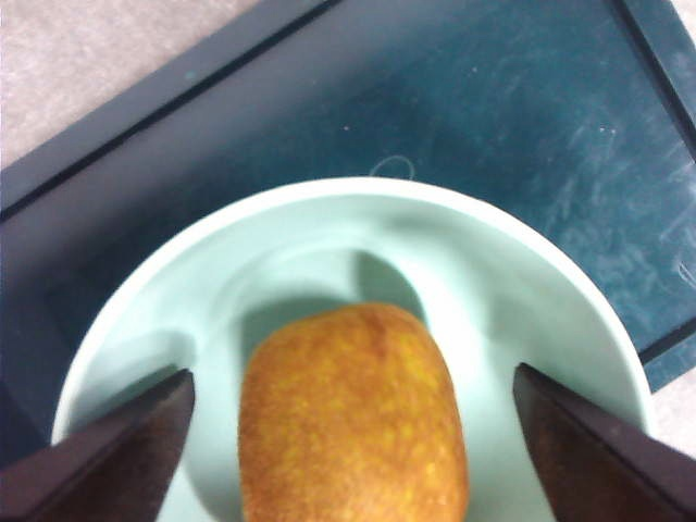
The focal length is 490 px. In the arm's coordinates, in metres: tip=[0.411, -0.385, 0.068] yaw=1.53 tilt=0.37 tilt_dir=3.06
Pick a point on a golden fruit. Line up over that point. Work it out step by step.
Golden fruit: at (355, 419)
Going straight down, the gripper lands at: (360, 379)
Error right in the image ≈ -0.002 m
Error up in the image ≈ -0.006 m
Image right, in the arm's axes = (cos(yaw), sin(yaw)) = (cos(1.53), sin(1.53)) = (0.041, 0.999)
Image up, in the arm's axes = (-sin(yaw), cos(yaw)) = (-0.999, 0.041)
Move = error right × image right + error up × image up = -0.002 × (0.041, 0.999) + (-0.006) × (-0.999, 0.041) = (0.006, -0.002) m
Target = tip + move = (0.411, -0.385) + (0.006, -0.002) = (0.417, -0.387) m
Distance to move = √(0.006² + (-0.002)²) = 0.006 m
Lined up before moving (within 0.02 m)? 0.006 < 0.02, so yes
